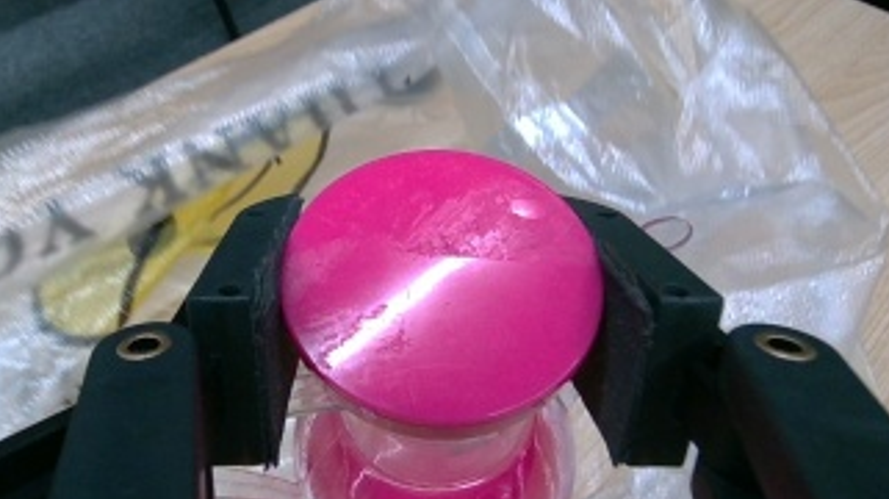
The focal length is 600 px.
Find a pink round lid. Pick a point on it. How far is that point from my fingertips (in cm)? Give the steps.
Where the fingertips would meet: pixel (430, 252), depth ≈ 11.2 cm
Pink round lid: pixel (444, 273), depth ≈ 8.6 cm
Ahead = object depth - fingertip depth = 8.6 - 11.2 = -2.6 cm
Right of the fingertips ≈ 0.0 cm
Down from the fingertips ≈ 0.3 cm
Distance = √(ahead² + right² + down²) = √((-2.6)² + 0.0² + 0.3²) = 2.6 cm
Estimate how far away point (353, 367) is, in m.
0.08
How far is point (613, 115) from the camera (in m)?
0.16
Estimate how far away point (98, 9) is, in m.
1.46
